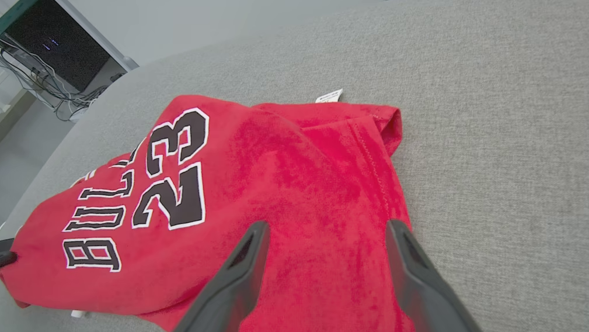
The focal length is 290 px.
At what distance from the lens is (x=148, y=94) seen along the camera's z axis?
47.7 centimetres

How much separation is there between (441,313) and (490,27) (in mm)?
259

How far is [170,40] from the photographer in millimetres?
956

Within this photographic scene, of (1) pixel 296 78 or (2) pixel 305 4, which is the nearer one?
(1) pixel 296 78

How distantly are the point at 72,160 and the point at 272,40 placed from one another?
0.35 m

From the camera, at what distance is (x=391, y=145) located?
0.19 meters

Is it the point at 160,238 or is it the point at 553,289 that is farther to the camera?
the point at 160,238

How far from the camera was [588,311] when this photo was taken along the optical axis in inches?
4.10

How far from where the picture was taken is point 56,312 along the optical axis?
0.28 metres

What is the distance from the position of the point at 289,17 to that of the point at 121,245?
0.70 meters

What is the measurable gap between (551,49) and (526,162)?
10.3 centimetres

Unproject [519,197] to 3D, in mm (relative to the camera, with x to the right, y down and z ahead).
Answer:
(119, 17, 139)

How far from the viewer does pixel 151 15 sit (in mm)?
892

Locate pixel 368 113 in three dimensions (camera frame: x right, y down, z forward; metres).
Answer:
(0.050, -0.035, 0.192)

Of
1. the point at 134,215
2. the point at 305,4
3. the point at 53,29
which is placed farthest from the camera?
the point at 53,29

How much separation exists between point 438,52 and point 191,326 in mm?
258

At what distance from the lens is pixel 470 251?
0.452ft

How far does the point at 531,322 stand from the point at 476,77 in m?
0.16

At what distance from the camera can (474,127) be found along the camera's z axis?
17.5cm

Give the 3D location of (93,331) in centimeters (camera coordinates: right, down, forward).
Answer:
(-16.7, 13.7, 24.2)

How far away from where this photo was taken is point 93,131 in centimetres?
49.8

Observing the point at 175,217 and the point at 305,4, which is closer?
the point at 175,217

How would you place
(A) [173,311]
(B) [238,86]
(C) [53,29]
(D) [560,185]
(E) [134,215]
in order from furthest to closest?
1. (C) [53,29]
2. (B) [238,86]
3. (E) [134,215]
4. (A) [173,311]
5. (D) [560,185]
